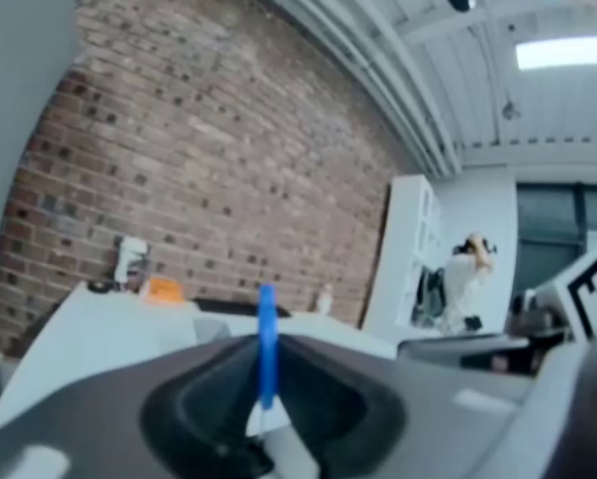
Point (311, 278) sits 1.219 meters from the camera.
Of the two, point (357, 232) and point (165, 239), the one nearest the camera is point (165, 239).
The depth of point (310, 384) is 0.075 meters.
